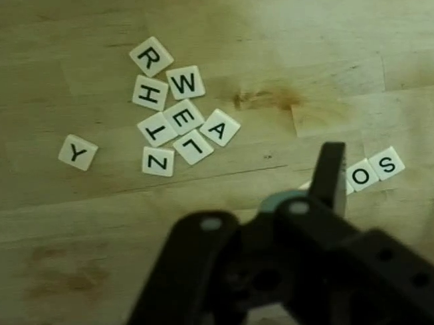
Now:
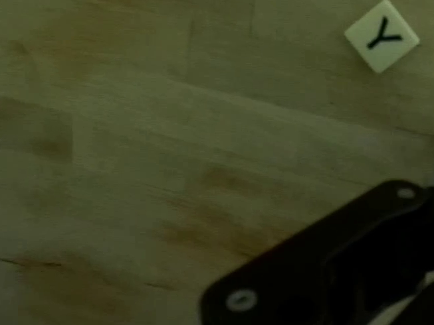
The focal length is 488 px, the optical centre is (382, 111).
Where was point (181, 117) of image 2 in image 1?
[3, 229]
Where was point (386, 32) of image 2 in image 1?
[77, 150]
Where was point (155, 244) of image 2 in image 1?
[27, 302]
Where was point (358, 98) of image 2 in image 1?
[86, 185]
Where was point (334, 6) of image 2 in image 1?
[48, 146]
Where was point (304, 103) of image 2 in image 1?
[61, 198]
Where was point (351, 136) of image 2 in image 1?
[95, 205]
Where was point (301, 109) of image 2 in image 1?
[62, 201]
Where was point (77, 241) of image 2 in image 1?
out of view
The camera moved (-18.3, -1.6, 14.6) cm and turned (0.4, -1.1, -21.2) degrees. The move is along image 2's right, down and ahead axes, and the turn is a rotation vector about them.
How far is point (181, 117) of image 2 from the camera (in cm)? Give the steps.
In image 1: (3, 229)
Lens distortion: small
With the camera's turn undone = (3, 229) rotated by (-0.4, 1.1, 21.2) degrees = (0, 89)
Parallax in x = 0 − 181 = -181 px
Pixels from centre = 0 − 382 = -382 px
Depth = (focal length × move right − pixels from centre × move ahead) ÷ parallax = (488 × (-18.3) − (-382) × 14.6) ÷ (-181) = (-8930.4 − (-5577.2)) ÷ (-181) = -3353.2 ÷ (-181) = 18.5 cm
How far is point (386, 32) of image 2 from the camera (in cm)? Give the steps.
In image 1: (77, 150)
Lens distortion: small
With the camera's turn undone = (77, 150) rotated by (-0.4, 1.1, 21.2) degrees = (96, 43)
Parallax in x = 96 − 386 = -290 px
Pixels from centre = 96 − 382 = -286 px
Depth = (focal length × move right − pixels from centre × move ahead) ÷ parallax = (488 × (-18.3) − (-286) × 14.6) ÷ (-290) = (-8930.4 − (-4175.6)) ÷ (-290) = -4754.8 ÷ (-290) = 16.4 cm
